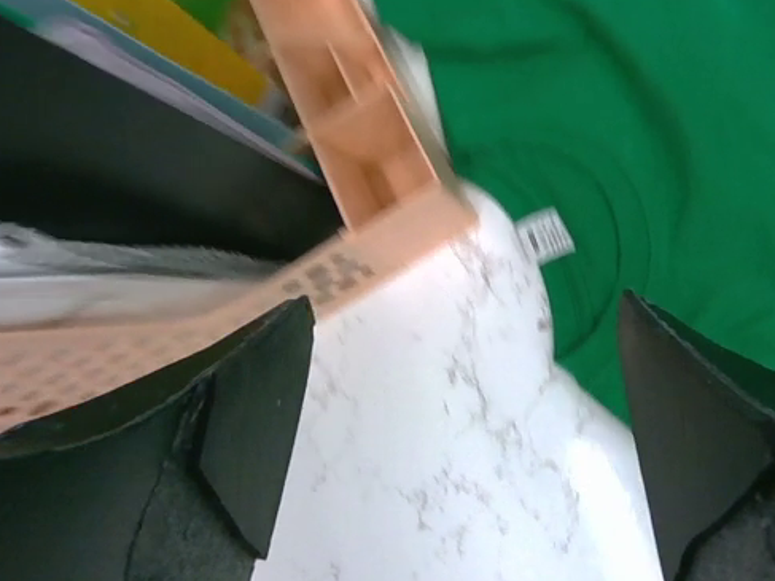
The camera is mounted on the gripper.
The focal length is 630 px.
**Question:** Sideways adjustment for the green cloth @ (699, 54)? Use a full sentence.
**Answer:** Laterally, the green cloth @ (699, 54) lies away from the gripper tips by 16.0 centimeters right.

**Question:** Is the gripper going to be short of the green cloth @ (699, 54) even after moving 50 centimeters in the direction it points? (yes/no)
**Answer:** no

